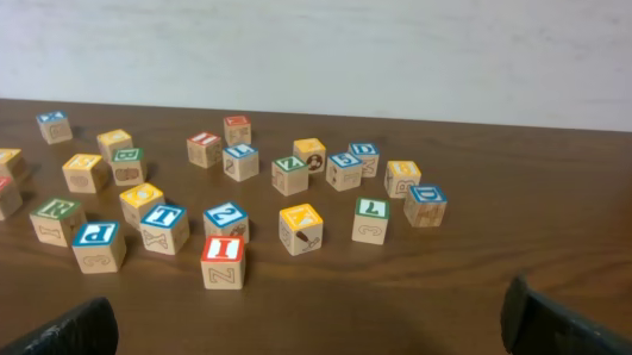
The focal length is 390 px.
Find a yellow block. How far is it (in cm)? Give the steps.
Pixel: (301, 216)
Edges: (285, 220), (315, 213)
Span in pixels = √((315 − 285)² + (220 − 213)²) = 31 px
Actual span ≈ 2.7 cm
Distance from the camera = focal length × actual span ÷ span in pixels = 390 × 2.7 ÷ 31 = 34.0 cm
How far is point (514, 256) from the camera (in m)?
0.349
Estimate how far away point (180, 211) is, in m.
0.335
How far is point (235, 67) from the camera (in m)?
0.570
